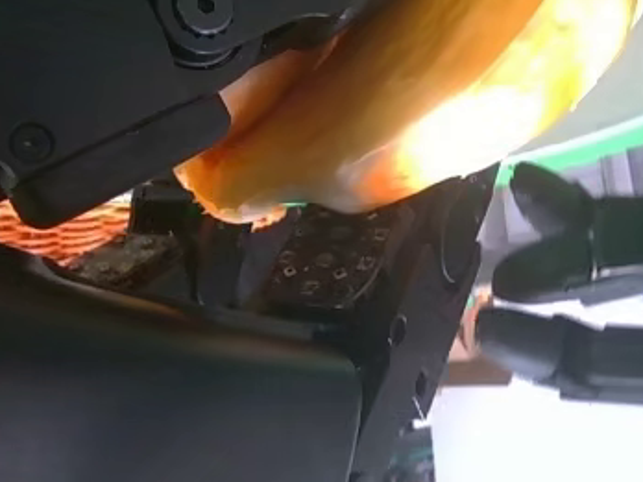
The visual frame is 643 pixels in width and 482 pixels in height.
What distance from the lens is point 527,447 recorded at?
2553 mm

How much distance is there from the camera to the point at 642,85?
169mm

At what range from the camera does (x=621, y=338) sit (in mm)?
261

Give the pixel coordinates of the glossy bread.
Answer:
[490,45]

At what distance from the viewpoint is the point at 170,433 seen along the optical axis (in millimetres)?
65

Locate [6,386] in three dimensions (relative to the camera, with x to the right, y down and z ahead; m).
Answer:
(-0.023, 0.011, 0.056)

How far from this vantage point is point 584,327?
26.5 centimetres

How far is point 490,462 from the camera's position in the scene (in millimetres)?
2676

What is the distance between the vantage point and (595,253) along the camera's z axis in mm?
236

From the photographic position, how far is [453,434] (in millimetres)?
2803
